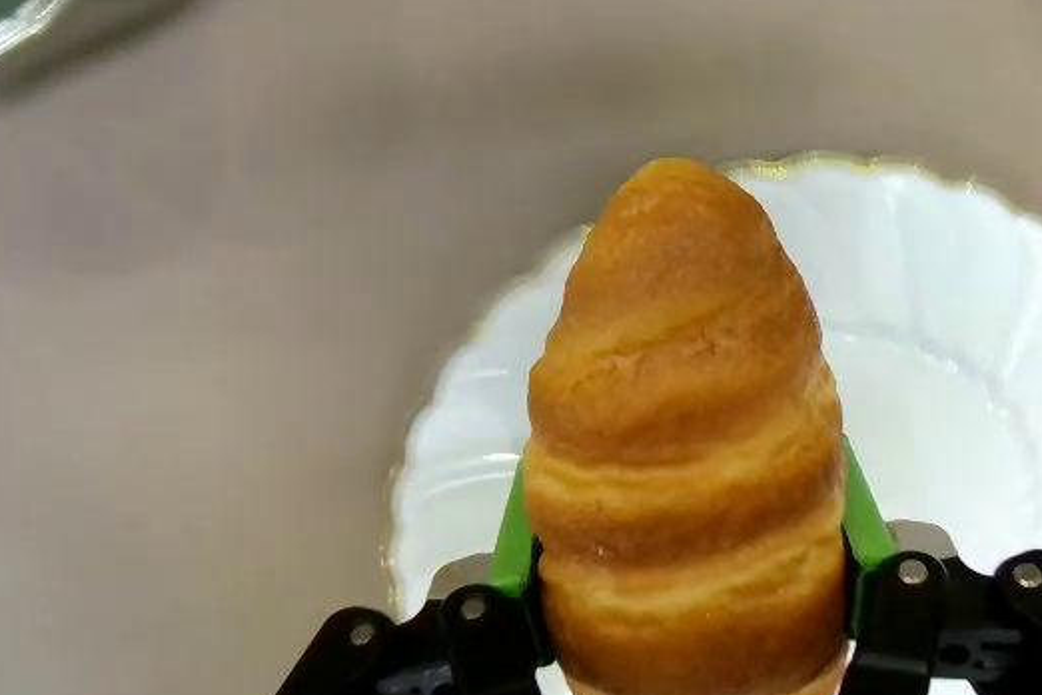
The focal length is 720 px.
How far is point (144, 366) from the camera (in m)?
0.180
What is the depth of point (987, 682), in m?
0.088
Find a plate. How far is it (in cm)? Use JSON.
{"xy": [997, 386], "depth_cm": 16.9}
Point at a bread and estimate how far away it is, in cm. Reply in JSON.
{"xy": [687, 448], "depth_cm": 9.9}
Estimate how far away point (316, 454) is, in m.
0.185
